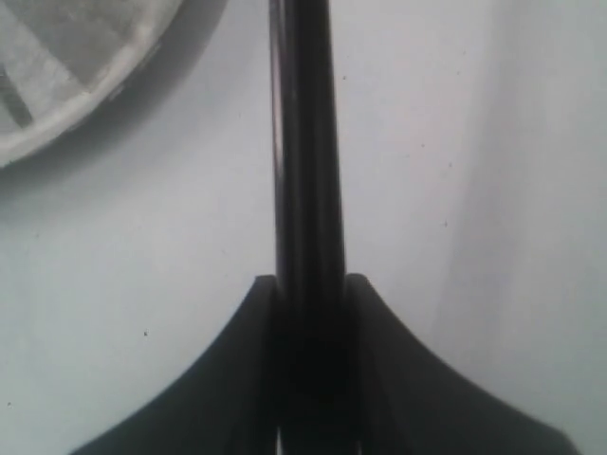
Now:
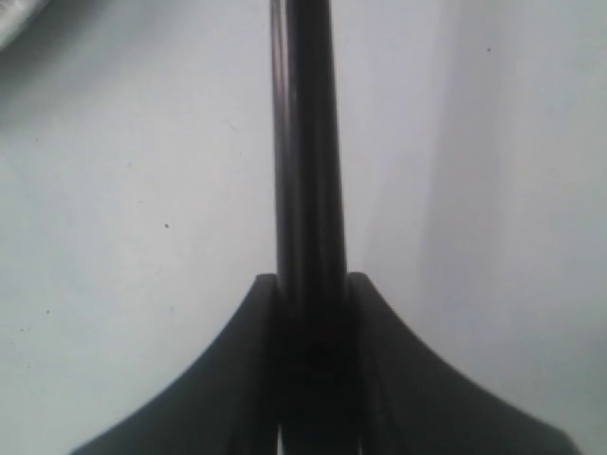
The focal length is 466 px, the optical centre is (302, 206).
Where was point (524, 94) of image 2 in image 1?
[474, 260]
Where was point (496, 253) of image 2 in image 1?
hidden
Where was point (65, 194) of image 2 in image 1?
[51, 286]
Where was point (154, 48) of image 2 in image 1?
[163, 167]
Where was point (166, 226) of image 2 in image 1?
[143, 331]
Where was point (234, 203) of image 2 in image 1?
[212, 318]
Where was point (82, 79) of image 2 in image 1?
[91, 182]
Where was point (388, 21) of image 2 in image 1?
[368, 180]
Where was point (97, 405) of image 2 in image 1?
out of view
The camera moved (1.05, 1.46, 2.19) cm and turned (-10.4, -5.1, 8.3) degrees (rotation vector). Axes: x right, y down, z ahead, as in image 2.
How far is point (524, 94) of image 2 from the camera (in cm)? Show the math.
In image 1: (474, 260)
Lens distortion: small
With the camera's turn undone = (474, 260) rotated by (10.4, 5.1, -8.3) degrees = (523, 146)
Shift in y = 146 - 94 = 52 px
Pixels from centre = 146 - 206 = -60 px
Depth = (focal length * move down - pixels from centre * move ahead) / shift = (466 * 1.46 - (-60) * 2.19) / 52 = (680.36 - (-131.4)) / 52 = 811.76 / 52 = 15.6 cm
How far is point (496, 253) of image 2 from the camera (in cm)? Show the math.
In image 1: hidden, so can't triangulate
Depth: about 15.6 cm
